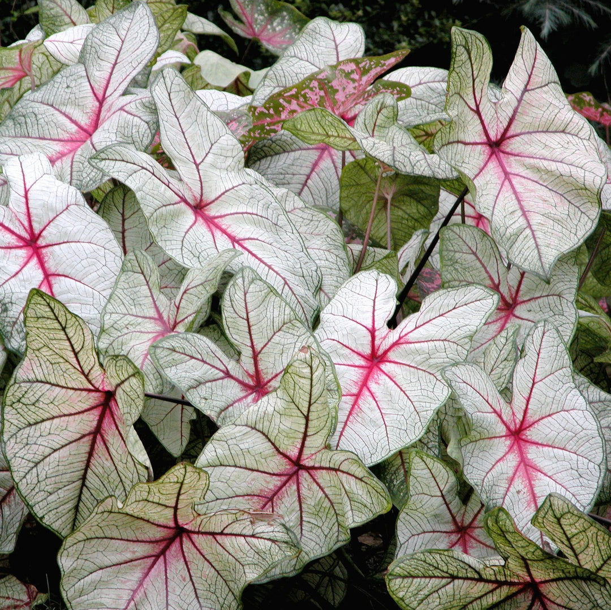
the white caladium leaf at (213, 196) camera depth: 0.826 metres
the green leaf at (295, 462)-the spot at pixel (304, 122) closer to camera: the green leaf at (295, 462)
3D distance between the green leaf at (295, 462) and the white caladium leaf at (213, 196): 0.256 metres
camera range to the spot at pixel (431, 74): 1.000 metres
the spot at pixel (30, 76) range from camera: 1.030 metres
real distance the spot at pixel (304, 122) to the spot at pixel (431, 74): 0.230 metres
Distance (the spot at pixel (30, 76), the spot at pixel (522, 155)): 0.549 metres
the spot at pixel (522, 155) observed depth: 0.829 metres
